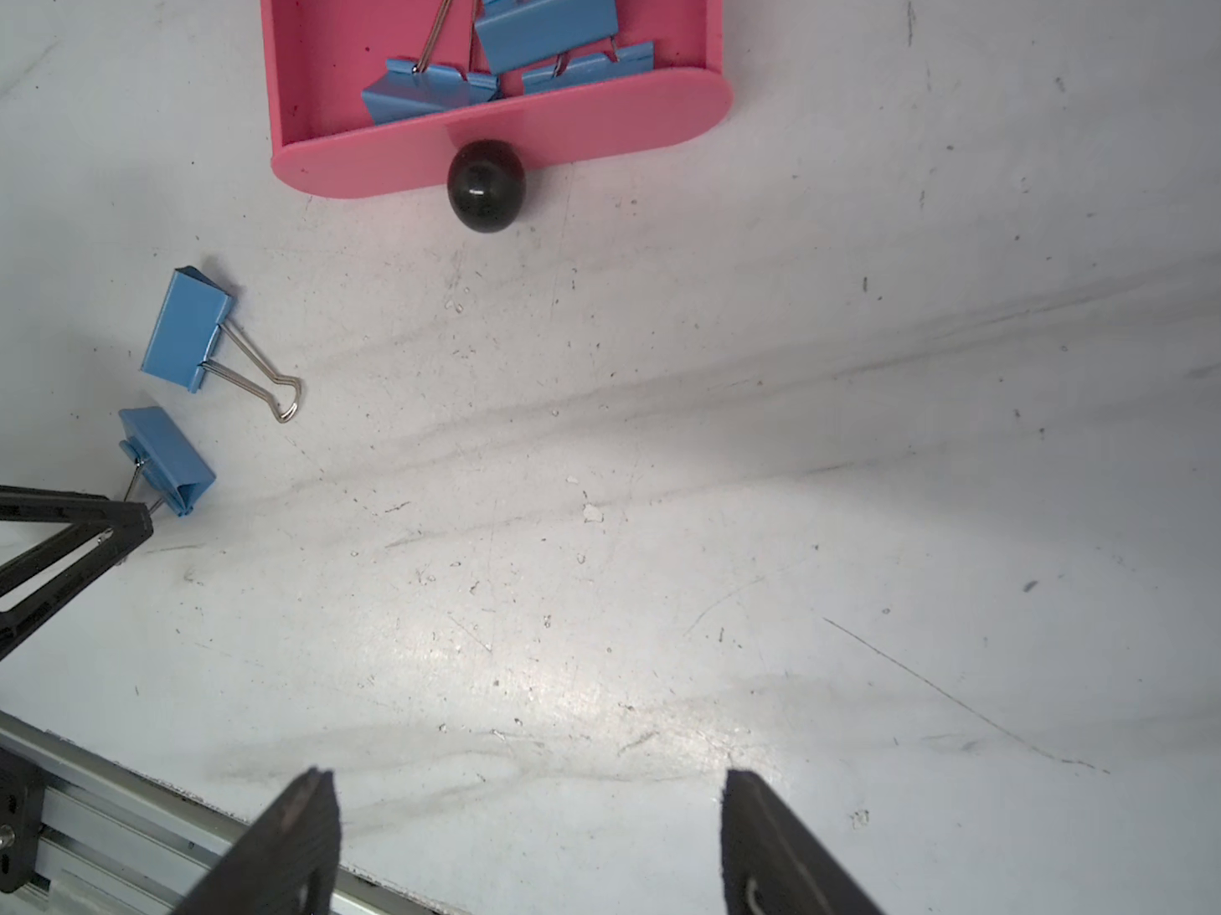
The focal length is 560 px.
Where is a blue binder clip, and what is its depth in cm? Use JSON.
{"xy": [194, 316], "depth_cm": 26.6}
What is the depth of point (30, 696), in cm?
31.8
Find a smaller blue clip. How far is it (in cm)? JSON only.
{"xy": [407, 92], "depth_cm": 22.7}
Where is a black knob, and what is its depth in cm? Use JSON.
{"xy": [485, 172], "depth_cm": 20.8}
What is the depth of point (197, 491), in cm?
28.0
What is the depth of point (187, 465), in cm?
27.8
